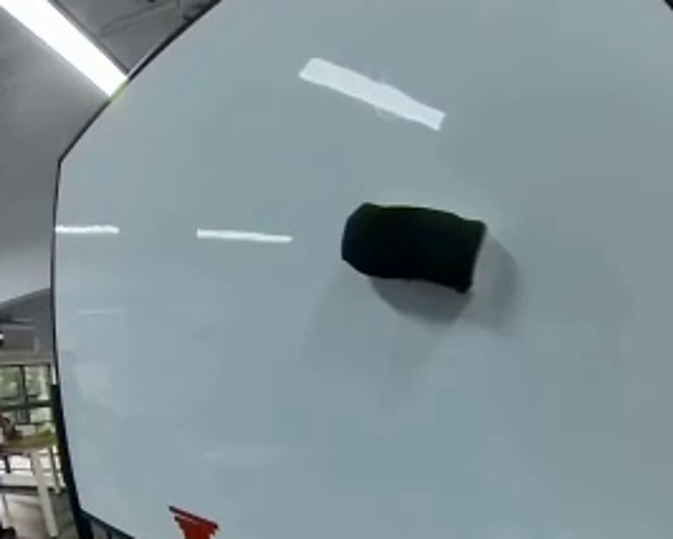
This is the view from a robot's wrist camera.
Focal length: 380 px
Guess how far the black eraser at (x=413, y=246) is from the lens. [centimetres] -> 29.5 cm
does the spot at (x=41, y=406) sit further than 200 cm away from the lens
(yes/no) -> yes
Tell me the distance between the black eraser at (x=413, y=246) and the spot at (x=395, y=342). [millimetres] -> 89 mm
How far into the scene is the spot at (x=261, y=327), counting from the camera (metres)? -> 0.431 m
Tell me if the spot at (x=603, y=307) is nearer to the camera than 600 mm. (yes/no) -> yes
